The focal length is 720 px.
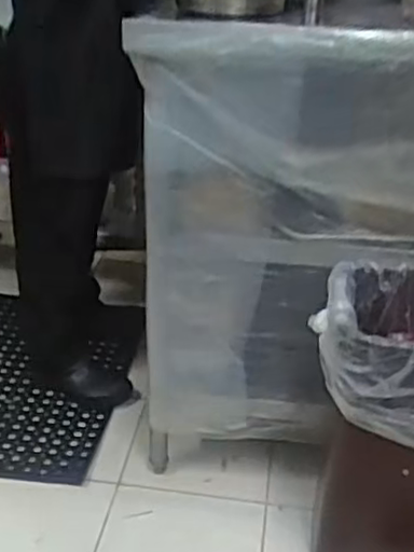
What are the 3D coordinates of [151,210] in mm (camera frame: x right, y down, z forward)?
(-91, -101, 1199)

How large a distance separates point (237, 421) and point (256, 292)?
0.268m

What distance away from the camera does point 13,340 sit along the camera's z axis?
185.5 cm

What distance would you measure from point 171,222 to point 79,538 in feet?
1.946

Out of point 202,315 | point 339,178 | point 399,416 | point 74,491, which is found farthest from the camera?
point 74,491

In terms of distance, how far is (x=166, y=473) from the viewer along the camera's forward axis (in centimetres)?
143.4

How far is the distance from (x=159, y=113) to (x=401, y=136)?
1.144ft

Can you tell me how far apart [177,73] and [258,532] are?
80.2 cm

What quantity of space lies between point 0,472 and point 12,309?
2.120ft

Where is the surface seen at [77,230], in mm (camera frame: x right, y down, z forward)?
(-295, -100, 1665)

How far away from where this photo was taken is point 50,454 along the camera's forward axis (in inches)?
57.82

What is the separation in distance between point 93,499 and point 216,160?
690 mm

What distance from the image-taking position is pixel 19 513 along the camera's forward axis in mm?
1324

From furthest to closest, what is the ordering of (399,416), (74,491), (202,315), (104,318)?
(104,318)
(74,491)
(202,315)
(399,416)

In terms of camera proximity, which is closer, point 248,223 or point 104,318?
point 248,223

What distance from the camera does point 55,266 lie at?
178.4 centimetres

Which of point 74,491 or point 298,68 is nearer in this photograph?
point 298,68

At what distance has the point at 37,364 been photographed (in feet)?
5.727

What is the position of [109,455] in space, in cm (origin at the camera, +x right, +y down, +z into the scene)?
(-20.4, 37.4, 146.7)

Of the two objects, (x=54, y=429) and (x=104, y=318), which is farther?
(x=104, y=318)

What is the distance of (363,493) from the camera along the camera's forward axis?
135.3cm

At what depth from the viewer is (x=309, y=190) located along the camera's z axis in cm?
114.8

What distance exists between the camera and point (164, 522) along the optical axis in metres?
1.308
